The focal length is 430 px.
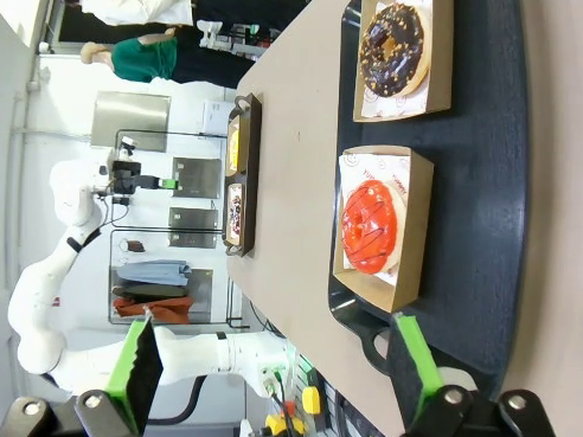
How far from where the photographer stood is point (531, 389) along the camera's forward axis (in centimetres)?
24.8

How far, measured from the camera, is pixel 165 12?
6.999ft

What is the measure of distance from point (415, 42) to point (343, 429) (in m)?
0.734

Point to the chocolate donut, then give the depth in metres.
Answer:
(395,46), 0.366 metres

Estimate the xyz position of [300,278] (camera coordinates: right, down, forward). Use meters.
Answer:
(0.015, 0.096, 0.680)

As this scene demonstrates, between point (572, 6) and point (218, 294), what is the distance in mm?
4500

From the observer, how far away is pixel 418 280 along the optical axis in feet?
1.214

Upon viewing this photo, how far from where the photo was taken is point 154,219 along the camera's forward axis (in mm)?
4333

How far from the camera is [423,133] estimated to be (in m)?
0.382

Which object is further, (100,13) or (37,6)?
(37,6)

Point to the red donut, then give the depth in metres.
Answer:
[371, 225], 0.402 metres

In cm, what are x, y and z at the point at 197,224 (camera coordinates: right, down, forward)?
(-98.8, 6.4, 444.6)

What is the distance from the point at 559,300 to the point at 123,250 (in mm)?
4475

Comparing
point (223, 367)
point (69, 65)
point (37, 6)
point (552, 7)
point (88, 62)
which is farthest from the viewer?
point (69, 65)

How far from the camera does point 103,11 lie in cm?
211.6

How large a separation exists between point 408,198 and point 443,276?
73mm

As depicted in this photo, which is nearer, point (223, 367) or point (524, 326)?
point (524, 326)

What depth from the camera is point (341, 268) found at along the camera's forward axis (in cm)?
45.2

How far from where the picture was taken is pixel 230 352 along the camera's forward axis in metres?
1.087
